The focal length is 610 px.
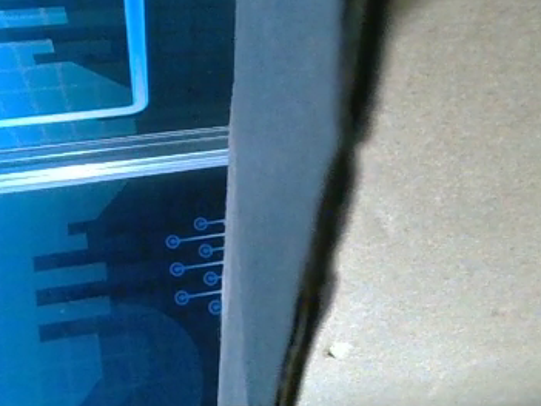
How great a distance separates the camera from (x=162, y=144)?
0.778 meters

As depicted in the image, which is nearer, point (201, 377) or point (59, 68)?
point (59, 68)

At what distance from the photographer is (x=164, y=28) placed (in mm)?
596

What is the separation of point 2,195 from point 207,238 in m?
0.263

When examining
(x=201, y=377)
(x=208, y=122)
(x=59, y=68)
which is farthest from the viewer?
(x=208, y=122)

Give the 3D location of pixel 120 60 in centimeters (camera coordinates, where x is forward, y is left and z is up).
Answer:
(62.8, 15.6, 14.8)

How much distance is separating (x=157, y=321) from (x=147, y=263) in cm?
7.5

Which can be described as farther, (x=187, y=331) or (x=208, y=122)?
(x=208, y=122)

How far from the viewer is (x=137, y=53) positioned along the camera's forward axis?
0.621 m

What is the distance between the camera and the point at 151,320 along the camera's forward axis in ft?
2.343

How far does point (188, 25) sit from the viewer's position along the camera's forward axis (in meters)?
0.599

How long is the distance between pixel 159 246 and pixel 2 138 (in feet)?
0.749

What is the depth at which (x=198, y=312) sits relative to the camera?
727 mm

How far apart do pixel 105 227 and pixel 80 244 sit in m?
0.037

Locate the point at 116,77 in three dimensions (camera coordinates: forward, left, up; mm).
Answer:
(652, 167, 135)

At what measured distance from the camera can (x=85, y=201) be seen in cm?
76.0

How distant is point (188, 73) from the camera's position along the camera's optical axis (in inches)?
26.47

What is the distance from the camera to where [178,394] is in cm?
68.6

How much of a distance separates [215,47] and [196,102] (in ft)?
0.345

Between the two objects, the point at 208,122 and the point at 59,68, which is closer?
the point at 59,68

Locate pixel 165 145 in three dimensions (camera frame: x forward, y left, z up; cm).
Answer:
(77.9, 13.6, 7.3)

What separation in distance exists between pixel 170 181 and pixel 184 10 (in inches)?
10.59

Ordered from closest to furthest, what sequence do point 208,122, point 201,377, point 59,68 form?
point 59,68 → point 201,377 → point 208,122
